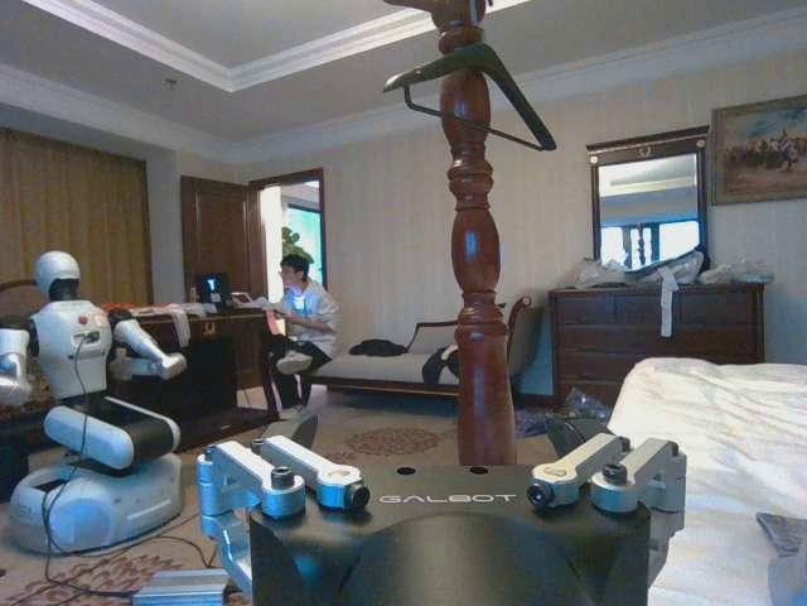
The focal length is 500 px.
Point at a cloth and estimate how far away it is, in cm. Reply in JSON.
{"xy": [380, 347], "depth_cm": 421.3}
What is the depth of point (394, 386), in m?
3.529
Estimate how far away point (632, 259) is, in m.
3.443
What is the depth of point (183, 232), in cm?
445.0
